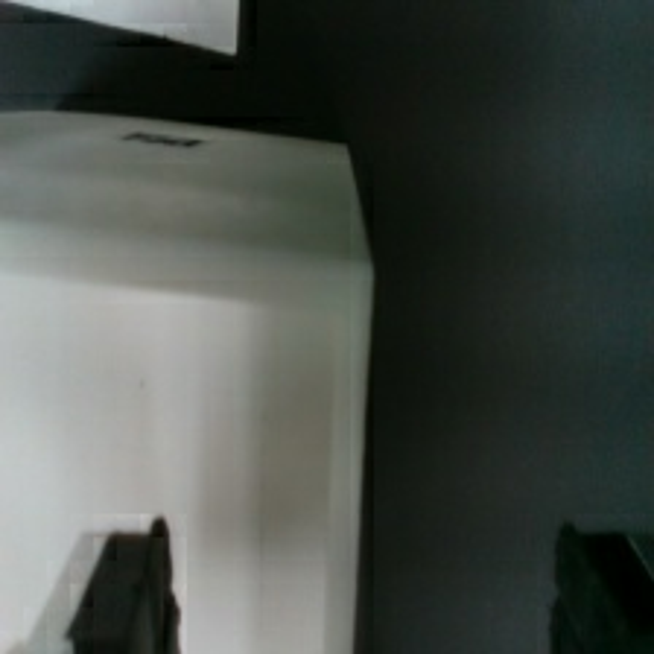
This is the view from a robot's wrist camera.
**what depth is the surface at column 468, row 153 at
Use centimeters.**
18.0 cm

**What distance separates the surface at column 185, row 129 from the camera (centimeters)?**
17.8 cm

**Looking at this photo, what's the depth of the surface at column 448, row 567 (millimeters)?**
208 mm

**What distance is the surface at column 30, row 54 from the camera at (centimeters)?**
17.4 cm

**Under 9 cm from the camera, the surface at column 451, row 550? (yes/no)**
no

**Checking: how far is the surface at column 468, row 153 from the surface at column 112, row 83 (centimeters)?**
13.7 cm

